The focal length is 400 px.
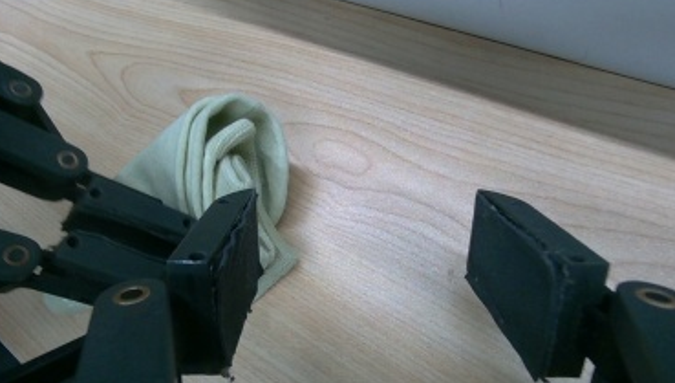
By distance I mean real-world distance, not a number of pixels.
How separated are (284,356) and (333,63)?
0.390 feet

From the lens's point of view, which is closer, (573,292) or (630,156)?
(573,292)

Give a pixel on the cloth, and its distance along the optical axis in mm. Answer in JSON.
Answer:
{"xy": [225, 156], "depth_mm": 118}

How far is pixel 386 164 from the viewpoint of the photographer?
149 mm

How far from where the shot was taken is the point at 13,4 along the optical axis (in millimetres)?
252

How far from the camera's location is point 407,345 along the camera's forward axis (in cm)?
12.5

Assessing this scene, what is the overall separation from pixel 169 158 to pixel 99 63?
136 millimetres

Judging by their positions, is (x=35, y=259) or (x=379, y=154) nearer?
(x=35, y=259)

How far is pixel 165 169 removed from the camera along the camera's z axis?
11.6 centimetres

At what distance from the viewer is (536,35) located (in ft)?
0.46

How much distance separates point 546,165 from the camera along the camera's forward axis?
13.5 centimetres

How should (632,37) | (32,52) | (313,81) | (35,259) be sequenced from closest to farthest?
(35,259) < (632,37) < (313,81) < (32,52)

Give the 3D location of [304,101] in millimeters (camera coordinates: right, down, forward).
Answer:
(-14, -38, 168)

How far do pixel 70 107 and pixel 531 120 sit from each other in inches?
8.53

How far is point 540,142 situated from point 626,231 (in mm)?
38

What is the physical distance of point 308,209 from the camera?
0.15 metres

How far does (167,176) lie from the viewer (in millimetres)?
117

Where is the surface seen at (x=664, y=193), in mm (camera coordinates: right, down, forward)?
(101, 1, 124)
